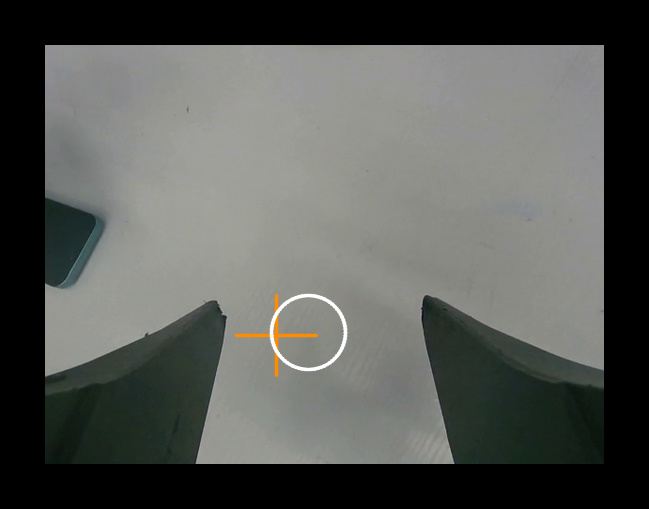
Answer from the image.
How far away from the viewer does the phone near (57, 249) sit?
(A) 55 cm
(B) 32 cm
B
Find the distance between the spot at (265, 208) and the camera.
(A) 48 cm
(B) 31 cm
B
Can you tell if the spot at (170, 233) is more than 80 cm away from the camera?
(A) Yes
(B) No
B
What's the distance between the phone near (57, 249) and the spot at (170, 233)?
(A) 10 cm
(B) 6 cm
A
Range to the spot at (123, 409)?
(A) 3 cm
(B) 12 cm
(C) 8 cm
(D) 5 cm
C
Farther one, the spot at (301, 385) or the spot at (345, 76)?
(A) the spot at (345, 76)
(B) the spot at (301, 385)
A
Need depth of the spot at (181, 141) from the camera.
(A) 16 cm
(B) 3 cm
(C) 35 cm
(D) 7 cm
C
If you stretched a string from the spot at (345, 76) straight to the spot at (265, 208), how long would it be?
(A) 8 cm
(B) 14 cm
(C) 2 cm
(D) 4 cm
B
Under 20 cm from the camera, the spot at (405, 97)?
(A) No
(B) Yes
A
